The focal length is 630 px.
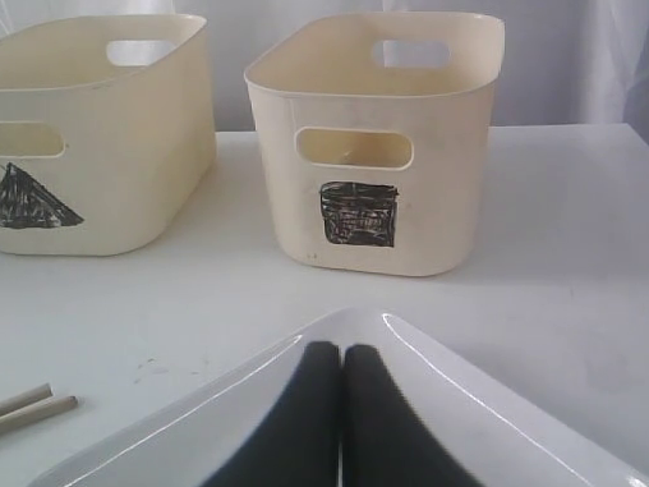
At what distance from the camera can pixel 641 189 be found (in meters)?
0.575

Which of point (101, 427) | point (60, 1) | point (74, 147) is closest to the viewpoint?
point (101, 427)

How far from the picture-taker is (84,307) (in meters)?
0.480

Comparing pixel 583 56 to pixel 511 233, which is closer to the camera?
pixel 511 233

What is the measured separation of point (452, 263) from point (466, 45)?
0.737ft

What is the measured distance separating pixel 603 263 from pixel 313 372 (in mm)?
437

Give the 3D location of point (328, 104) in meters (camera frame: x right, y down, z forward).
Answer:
(0.003, -0.087, 0.388)

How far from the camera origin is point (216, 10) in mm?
731

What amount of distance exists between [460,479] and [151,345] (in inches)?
15.20

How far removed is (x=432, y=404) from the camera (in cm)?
37.1

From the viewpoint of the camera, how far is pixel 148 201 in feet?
1.718

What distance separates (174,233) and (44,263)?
0.107 m

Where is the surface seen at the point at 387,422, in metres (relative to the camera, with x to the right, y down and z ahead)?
(0.009, 0.025, 0.088)

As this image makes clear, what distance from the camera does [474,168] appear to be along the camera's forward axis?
16.84 inches

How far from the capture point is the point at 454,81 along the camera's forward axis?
603mm

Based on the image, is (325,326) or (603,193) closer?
(325,326)

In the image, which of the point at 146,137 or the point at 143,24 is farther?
the point at 143,24

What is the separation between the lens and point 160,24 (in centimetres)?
63.3

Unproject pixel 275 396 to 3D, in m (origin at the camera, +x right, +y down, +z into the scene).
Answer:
(-0.029, 0.091, 0.380)

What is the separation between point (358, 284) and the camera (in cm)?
48.0

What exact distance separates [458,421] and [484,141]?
0.185 metres

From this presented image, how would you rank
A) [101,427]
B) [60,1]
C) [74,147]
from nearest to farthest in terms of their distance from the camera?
[101,427]
[74,147]
[60,1]

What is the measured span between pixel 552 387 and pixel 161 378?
0.241m
